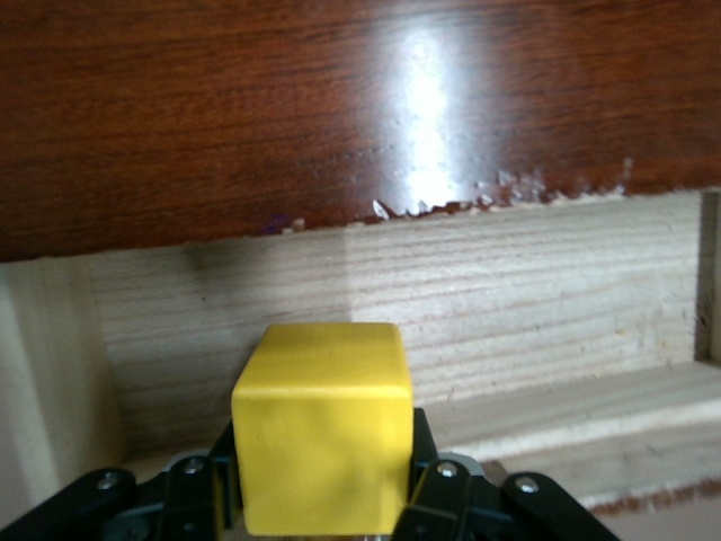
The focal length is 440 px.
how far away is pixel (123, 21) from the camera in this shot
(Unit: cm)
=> 10.2 cm
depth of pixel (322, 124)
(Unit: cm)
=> 11.0 cm
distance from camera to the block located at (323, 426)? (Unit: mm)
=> 124 mm
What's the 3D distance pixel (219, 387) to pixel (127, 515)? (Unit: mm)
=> 88 mm
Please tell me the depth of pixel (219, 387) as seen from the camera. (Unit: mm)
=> 192 mm
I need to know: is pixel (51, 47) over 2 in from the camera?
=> yep
